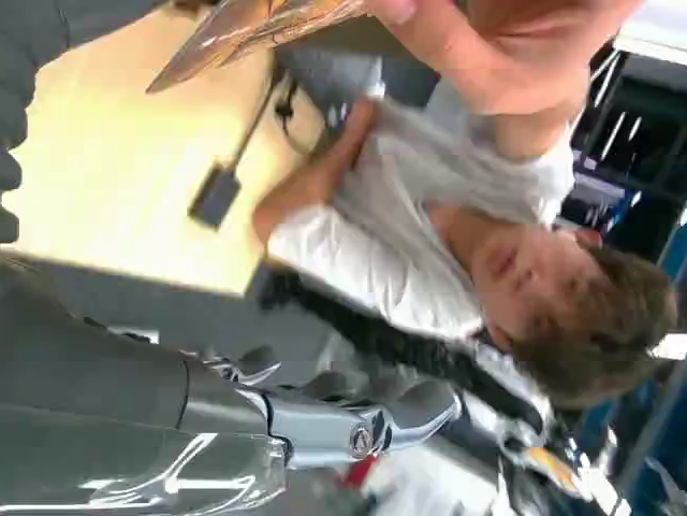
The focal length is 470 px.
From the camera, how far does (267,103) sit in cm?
57.2

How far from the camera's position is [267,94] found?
56.7cm

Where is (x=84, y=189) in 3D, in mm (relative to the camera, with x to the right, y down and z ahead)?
(-231, -61, 408)

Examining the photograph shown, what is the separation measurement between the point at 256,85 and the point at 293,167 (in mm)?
169

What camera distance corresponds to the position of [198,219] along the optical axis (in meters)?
0.552

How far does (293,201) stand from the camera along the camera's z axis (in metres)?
0.652

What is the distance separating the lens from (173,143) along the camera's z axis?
47.4 centimetres

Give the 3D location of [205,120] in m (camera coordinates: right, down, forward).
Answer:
(-0.149, -0.148, 0.498)

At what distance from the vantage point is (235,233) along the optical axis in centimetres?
65.2

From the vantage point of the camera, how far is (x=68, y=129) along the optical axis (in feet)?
1.208

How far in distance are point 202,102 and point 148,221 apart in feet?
0.455

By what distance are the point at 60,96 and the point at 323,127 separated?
1.354 ft

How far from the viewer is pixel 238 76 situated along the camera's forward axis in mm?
511
